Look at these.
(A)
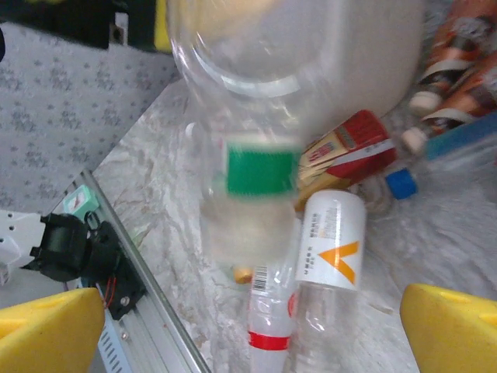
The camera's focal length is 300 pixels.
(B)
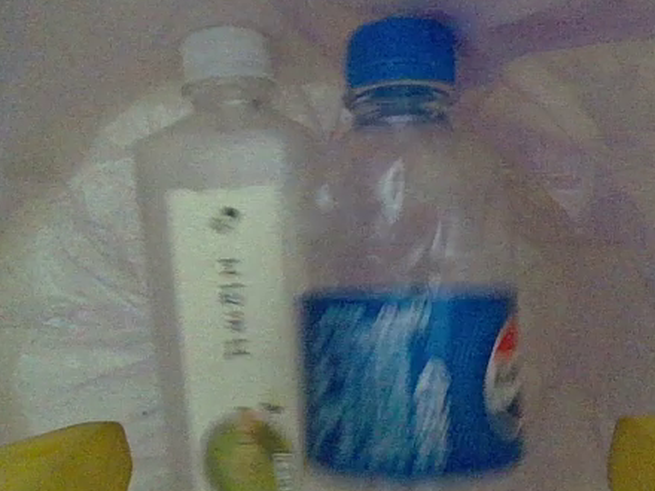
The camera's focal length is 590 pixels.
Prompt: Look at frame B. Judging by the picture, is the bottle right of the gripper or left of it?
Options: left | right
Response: left

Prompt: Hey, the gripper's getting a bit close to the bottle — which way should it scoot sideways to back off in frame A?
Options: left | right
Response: left

